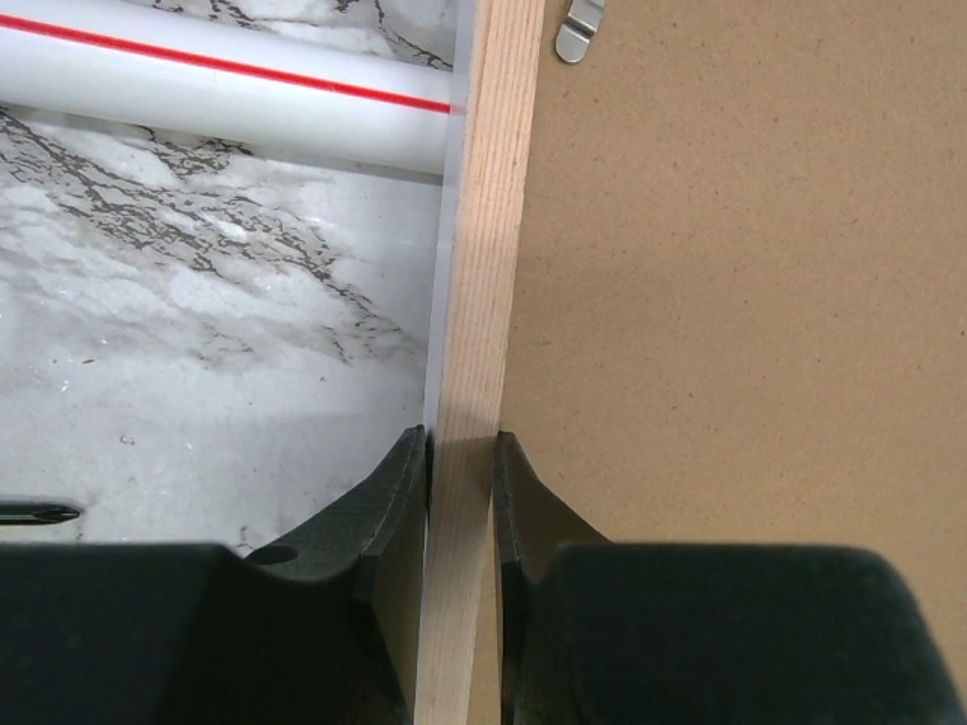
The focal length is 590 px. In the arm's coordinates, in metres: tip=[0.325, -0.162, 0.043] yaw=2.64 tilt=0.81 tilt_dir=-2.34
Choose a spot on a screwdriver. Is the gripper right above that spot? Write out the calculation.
Screwdriver: at (15, 512)
Spot straight below the gripper: (461, 444)
Offset right in the image ≈ -0.110 m
Offset up in the image ≈ -0.018 m
Image right, in the arm's axes = (cos(yaw), sin(yaw)) = (cos(2.64), sin(2.64)) = (-0.877, 0.481)
Image up, in the arm's axes = (-sin(yaw), cos(yaw)) = (-0.481, -0.877)
Move = offset right × image right + offset up × image up = -0.110 × (-0.877, 0.481) + (-0.018) × (-0.481, -0.877) = (0.105, -0.037) m
Goal = tip + move = (0.325, -0.162) + (0.105, -0.037) = (0.430, -0.199) m
Distance to move = √(0.105² + (-0.037)²) = 0.111 m
Lined up (within 0.02 m)? 0.111 ≥ 0.02, so no
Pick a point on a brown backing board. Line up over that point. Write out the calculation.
Brown backing board: at (736, 355)
Spot straight below the gripper: (461, 444)
Offset right in the image ≈ 0.076 m
Offset up in the image ≈ 0.021 m
Image right, in the arm's axes = (cos(yaw), sin(yaw)) = (cos(2.64), sin(2.64)) = (-0.877, 0.481)
Image up, in the arm's axes = (-sin(yaw), cos(yaw)) = (-0.481, -0.877)
Move = offset right × image right + offset up × image up = 0.076 × (-0.877, 0.481) + 0.021 × (-0.481, -0.877) = (-0.077, 0.018) m
Goal = tip + move = (0.325, -0.162) + (-0.077, 0.018) = (0.248, -0.144) m
Distance to move = √((-0.077)² + 0.018²) = 0.079 m
Already lined up (within 0.02 m)? 0.079 ≥ 0.02, so no
